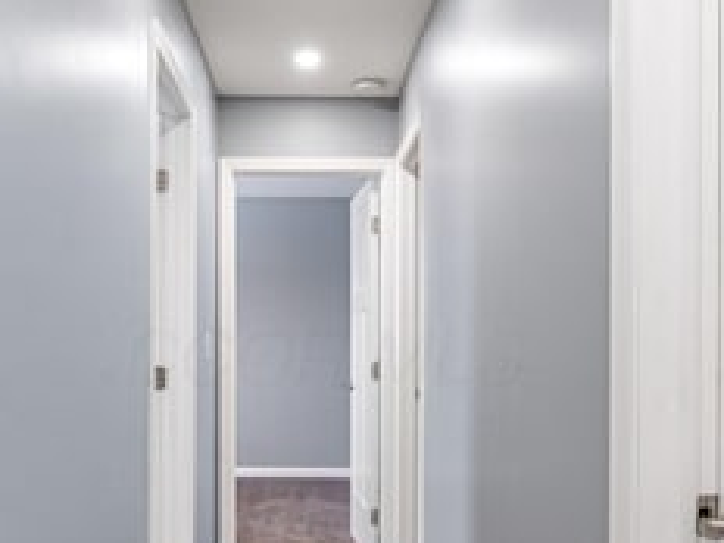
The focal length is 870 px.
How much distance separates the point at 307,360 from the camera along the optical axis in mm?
7432

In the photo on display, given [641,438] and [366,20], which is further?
[366,20]

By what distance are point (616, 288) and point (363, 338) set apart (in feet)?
12.4

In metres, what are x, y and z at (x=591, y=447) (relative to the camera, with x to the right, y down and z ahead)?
(0.36, 0.28, 1.36)

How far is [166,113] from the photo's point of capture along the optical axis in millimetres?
3297

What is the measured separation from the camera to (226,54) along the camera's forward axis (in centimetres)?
375

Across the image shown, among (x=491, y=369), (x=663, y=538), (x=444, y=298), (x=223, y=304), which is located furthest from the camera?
(x=223, y=304)

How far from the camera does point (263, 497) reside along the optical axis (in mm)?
6317

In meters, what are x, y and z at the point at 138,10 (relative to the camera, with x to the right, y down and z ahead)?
(-0.60, -0.69, 2.39)

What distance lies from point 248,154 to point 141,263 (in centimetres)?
199

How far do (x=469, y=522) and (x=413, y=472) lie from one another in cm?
181

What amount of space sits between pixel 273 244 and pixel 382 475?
3466 millimetres

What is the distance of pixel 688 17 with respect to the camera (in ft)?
3.91

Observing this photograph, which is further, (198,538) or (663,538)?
(198,538)

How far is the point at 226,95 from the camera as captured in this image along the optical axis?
14.1 feet

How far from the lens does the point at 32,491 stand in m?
1.40

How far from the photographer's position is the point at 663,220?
45.9 inches

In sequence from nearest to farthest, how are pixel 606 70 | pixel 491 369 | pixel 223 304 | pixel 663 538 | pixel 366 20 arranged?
pixel 663 538 → pixel 606 70 → pixel 491 369 → pixel 366 20 → pixel 223 304

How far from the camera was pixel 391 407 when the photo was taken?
4.19 meters

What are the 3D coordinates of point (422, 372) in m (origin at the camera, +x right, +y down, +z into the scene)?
(0.22, 0.39, 3.26)

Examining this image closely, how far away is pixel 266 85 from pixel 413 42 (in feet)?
2.81

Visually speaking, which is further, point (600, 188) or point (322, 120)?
point (322, 120)

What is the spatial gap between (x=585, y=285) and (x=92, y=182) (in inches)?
41.2
